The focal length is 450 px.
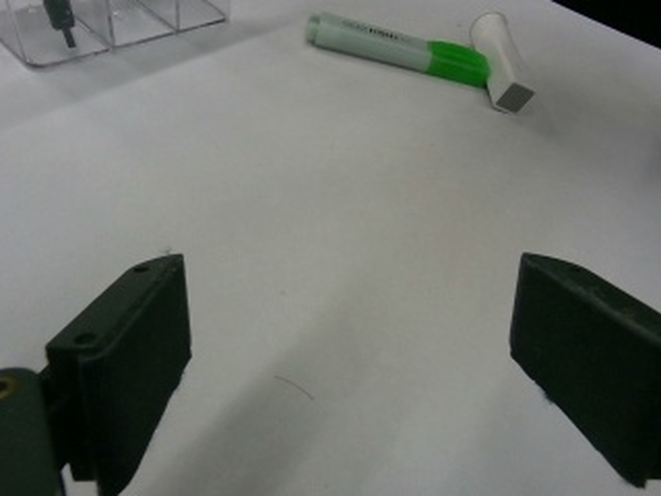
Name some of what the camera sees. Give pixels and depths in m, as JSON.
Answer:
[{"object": "small white tube", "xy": [500, 60], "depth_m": 0.289}]

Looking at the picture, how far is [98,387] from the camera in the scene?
59mm

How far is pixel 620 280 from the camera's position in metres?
0.214

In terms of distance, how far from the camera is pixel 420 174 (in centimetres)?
23.0

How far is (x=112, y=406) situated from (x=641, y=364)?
78mm

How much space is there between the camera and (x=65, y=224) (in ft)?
0.534

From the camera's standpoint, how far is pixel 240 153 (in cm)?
20.9

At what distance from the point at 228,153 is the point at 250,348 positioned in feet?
0.324

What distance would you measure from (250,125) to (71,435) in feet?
0.609

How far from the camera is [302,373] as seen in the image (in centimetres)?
14.8

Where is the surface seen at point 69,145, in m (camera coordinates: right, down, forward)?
(-0.112, -0.044, 0.188)

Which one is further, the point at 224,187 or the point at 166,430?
the point at 224,187

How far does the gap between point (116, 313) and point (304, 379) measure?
0.292 ft

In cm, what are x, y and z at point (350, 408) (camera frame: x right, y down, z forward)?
(0.6, 5.2, 14.5)

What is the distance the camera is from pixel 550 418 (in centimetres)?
16.0

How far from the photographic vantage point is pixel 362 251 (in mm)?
189

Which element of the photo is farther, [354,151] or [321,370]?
[354,151]

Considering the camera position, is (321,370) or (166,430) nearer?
(166,430)
